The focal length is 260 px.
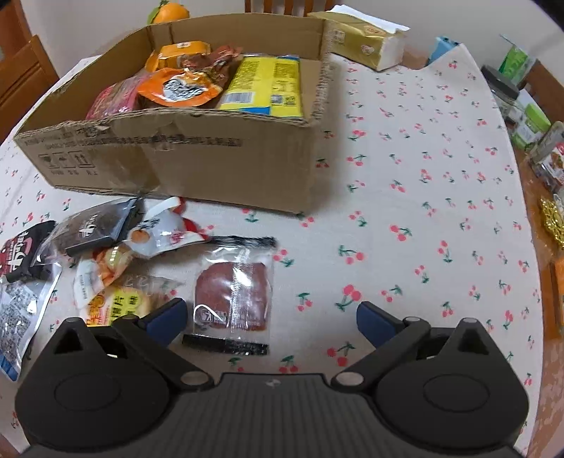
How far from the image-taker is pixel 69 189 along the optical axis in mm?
193

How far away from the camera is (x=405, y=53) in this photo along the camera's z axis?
0.353 m

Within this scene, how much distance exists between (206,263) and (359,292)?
0.324ft

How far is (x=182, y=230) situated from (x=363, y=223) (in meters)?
0.123

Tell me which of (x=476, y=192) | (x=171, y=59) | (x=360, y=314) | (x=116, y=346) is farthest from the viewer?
(x=171, y=59)

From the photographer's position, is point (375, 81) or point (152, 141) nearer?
point (152, 141)

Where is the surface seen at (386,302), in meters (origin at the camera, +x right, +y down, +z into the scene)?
(0.073, 0.039, 0.154)

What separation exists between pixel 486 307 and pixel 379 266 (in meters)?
0.103

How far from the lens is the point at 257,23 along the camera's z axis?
24.2 centimetres

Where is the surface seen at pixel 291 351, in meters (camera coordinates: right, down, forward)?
(0.011, 0.063, 0.141)

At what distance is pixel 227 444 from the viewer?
0.037 meters

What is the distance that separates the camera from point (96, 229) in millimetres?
140

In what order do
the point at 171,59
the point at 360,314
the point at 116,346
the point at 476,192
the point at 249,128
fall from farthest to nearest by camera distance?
the point at 171,59, the point at 476,192, the point at 360,314, the point at 249,128, the point at 116,346

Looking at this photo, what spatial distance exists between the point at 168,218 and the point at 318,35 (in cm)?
28.3

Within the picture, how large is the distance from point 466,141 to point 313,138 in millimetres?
257

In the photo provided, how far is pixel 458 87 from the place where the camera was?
0.262 m

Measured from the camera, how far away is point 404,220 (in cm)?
18.2

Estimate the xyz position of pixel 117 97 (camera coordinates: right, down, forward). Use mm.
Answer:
(-150, -140, 194)

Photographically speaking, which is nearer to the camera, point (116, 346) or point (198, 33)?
point (116, 346)

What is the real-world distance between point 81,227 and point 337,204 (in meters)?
0.182

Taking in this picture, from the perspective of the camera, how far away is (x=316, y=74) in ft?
0.835

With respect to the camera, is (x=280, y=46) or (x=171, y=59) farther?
(x=280, y=46)

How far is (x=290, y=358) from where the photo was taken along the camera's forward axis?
0.140m
